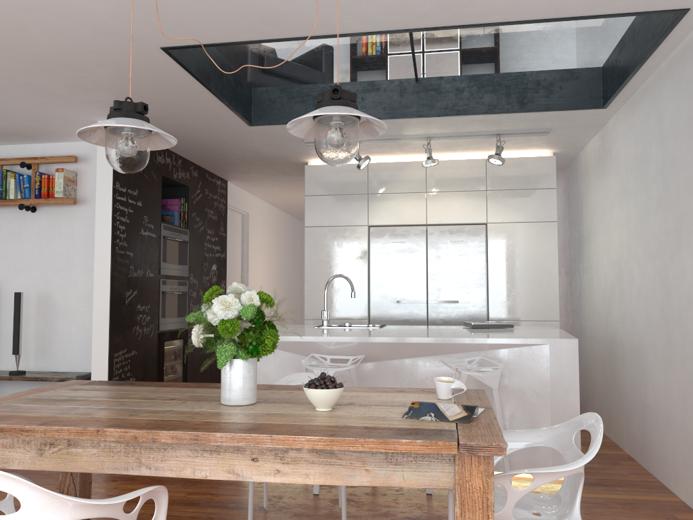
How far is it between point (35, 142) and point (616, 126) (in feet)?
16.0

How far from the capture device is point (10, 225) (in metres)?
5.38

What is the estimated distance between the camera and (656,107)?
3.67 meters

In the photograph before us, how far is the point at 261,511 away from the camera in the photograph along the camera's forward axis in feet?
10.4

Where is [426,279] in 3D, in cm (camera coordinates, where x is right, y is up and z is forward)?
(76, -18, 572)

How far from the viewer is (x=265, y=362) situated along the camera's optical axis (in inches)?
156

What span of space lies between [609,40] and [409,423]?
10.7ft

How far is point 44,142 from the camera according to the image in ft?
17.5

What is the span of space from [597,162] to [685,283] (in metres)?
2.08

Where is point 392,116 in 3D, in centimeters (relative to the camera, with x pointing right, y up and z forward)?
(35, 110, 462)

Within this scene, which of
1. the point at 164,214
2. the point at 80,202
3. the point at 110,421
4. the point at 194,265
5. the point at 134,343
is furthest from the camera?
the point at 194,265

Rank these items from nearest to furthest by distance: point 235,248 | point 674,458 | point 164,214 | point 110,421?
point 110,421
point 674,458
point 164,214
point 235,248

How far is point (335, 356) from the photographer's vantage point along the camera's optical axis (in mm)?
3880

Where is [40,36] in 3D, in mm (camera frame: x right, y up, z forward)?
(-1620, 1186, 3182)

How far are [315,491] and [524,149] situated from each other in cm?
371

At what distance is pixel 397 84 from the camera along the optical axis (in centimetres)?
463

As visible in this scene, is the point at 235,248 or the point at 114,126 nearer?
the point at 114,126

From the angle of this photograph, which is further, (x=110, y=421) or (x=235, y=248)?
(x=235, y=248)

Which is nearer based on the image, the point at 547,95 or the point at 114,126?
the point at 114,126

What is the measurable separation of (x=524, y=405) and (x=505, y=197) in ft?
8.17

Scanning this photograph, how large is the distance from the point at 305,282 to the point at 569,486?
4.00 metres

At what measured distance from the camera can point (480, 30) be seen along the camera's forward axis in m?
3.80

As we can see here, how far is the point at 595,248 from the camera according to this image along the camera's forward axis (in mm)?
5199
